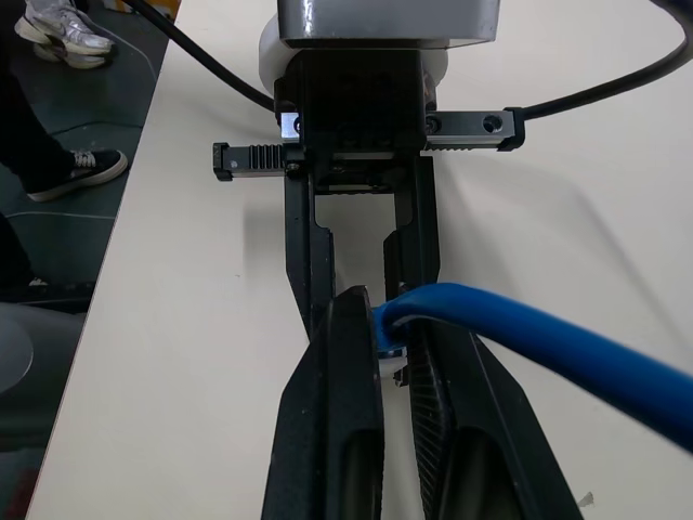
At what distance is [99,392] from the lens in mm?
140

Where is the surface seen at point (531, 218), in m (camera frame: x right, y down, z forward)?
(0.086, -0.021, 0.194)

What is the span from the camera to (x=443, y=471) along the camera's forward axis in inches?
2.47

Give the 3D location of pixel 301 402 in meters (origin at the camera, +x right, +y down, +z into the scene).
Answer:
(-0.006, 0.021, 0.064)

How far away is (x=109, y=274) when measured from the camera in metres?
0.164

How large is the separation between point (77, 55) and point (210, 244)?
4.532 ft

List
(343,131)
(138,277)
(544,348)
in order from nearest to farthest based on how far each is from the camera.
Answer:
(544,348) < (343,131) < (138,277)

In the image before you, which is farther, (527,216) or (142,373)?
(527,216)

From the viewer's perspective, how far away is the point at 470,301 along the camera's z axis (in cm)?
5.9

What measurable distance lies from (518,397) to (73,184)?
114.1cm

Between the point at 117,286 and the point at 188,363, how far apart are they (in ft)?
0.146

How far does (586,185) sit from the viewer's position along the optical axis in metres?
0.207

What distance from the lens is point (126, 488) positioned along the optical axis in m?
0.126

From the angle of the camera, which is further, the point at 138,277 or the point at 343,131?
the point at 138,277

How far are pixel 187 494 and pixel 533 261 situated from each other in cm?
15.5

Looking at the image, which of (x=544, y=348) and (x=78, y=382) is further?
(x=78, y=382)

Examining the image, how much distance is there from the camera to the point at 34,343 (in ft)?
0.910

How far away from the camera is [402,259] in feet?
0.424

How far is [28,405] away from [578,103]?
0.342 metres

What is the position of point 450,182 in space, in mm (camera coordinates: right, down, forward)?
(51, -39, 201)

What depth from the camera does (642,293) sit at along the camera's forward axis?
0.178m

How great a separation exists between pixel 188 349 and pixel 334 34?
0.114 meters

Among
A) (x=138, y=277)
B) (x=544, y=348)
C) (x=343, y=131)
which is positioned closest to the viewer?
(x=544, y=348)
